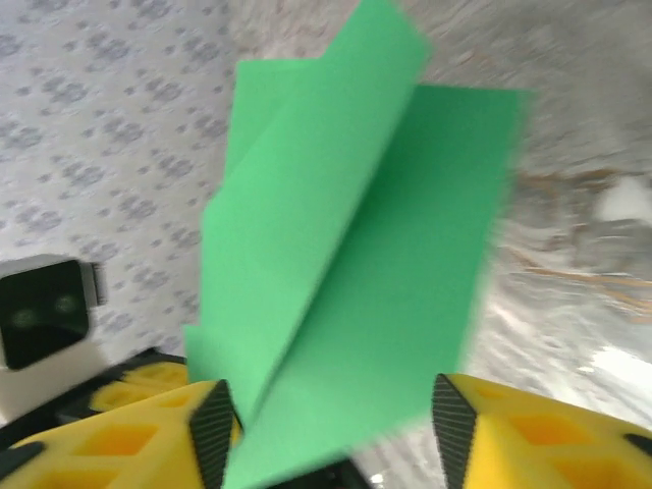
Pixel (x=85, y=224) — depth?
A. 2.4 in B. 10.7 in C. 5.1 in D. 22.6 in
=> D
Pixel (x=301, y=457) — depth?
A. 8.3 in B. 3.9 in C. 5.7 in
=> C
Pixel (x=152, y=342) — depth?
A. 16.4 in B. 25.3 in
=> B
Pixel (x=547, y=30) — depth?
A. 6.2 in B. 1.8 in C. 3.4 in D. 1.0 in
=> A
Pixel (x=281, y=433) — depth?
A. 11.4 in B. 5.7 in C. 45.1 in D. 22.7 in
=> B
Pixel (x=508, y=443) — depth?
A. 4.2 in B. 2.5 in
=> B
